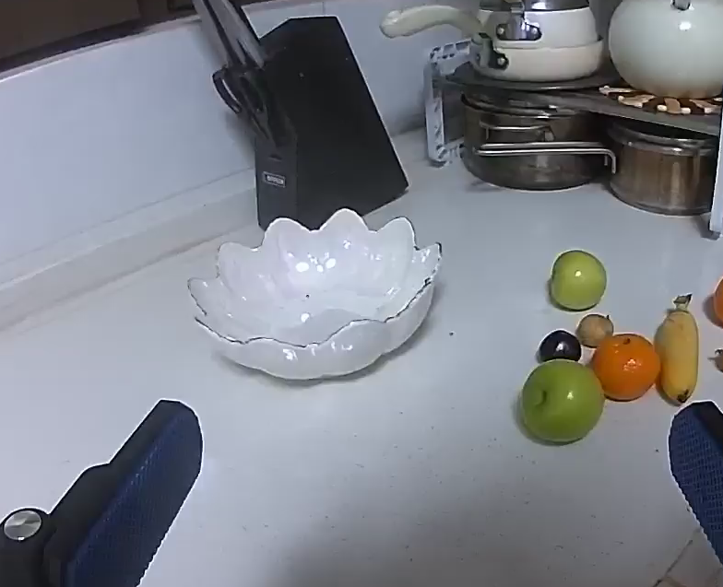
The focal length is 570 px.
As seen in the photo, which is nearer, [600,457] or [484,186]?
[600,457]

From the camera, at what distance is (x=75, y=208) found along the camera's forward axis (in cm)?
56.3

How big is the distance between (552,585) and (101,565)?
24.9 centimetres

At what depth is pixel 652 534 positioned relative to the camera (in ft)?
0.86

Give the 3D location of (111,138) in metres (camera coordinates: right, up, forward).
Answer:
(-0.276, 0.160, 0.557)

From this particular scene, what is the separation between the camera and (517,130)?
2.059 feet

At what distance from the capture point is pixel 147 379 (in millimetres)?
447

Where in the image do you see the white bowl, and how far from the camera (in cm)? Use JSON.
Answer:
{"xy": [317, 300], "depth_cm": 50.3}

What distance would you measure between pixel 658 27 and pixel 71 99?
617mm

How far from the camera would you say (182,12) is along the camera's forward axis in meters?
0.60

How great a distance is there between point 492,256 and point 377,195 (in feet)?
0.59

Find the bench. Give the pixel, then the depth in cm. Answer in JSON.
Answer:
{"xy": [350, 495], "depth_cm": 32.6}

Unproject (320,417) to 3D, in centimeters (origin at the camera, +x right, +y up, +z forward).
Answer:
(-2.9, -8.6, 38.6)

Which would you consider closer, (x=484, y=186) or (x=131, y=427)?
(x=131, y=427)

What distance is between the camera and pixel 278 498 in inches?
12.98

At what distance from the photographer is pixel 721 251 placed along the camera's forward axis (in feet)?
1.61

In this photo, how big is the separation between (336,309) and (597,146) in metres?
0.36

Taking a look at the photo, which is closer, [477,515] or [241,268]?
[477,515]

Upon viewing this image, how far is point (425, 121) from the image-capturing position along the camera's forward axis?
723 mm
